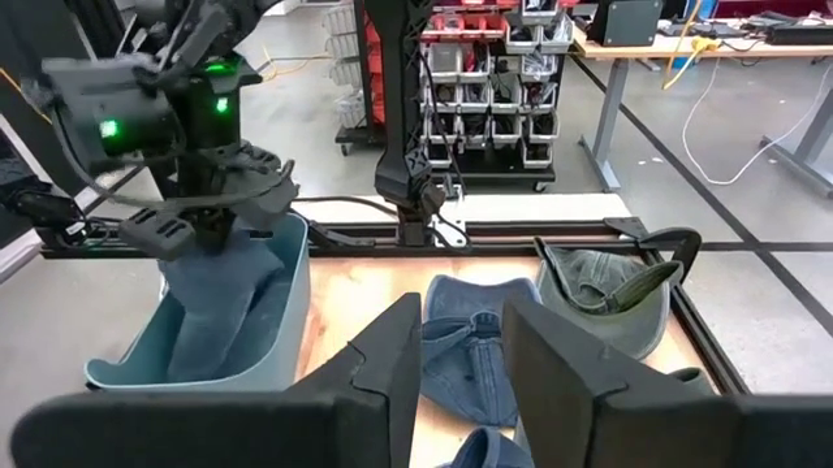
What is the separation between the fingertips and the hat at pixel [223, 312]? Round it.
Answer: Around 0.42 metres to the hat at pixel [223, 312].
